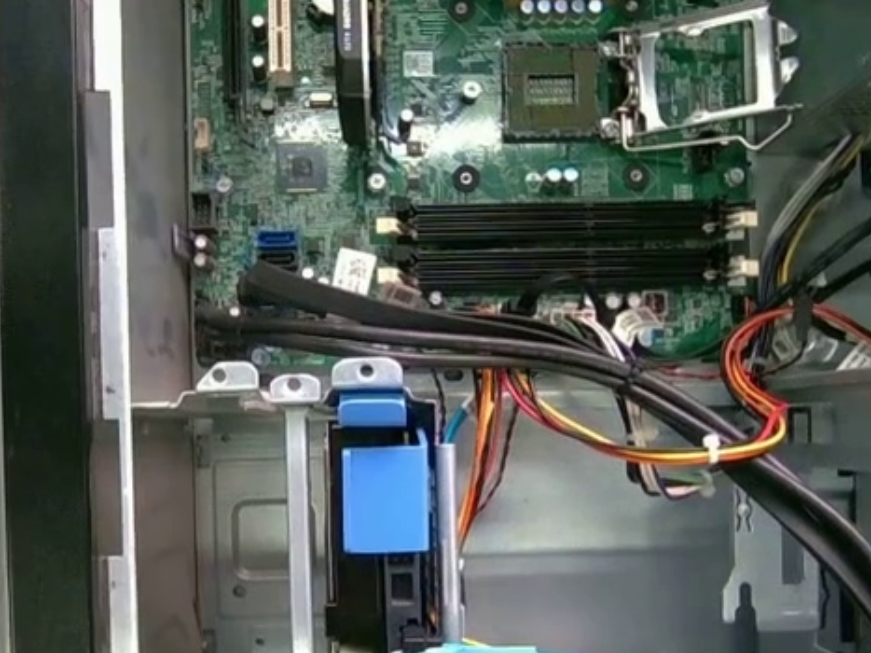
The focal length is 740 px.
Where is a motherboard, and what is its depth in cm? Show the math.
Position in the image: (539, 129)
Edges: (191, 168), (748, 168)
Size in pixels = 748 − 191 = 557 px
True size ≈ 24.5 cm
Distance from the camera = focal length × true size ÷ size in pixels = 740 × 24.5 ÷ 557 = 32.5 cm
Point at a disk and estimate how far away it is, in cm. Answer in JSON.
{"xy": [414, 596], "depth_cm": 18.7}
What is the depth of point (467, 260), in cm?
31.6
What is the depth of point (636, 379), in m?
0.260
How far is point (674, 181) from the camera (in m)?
0.322
